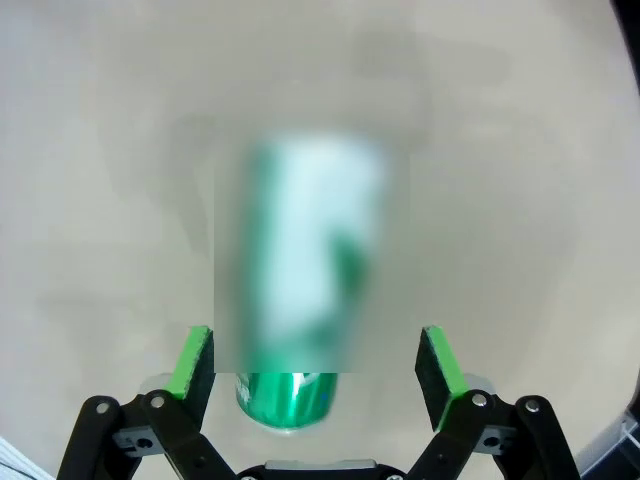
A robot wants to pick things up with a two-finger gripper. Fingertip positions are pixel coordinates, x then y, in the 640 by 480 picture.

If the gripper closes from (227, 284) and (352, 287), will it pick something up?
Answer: Yes

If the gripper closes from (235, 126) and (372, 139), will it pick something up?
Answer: No

